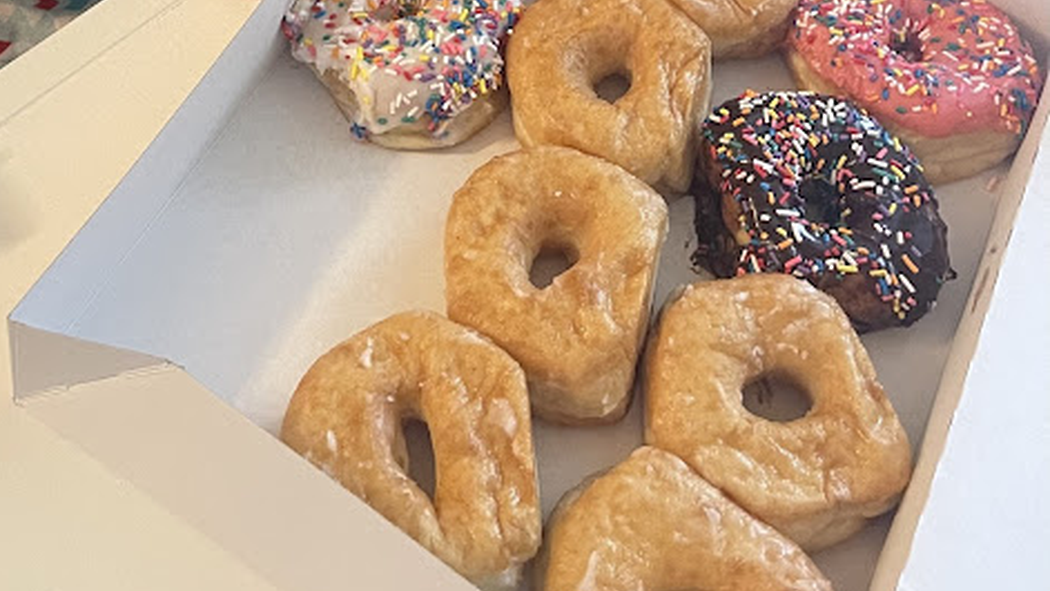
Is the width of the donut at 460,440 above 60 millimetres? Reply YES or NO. YES
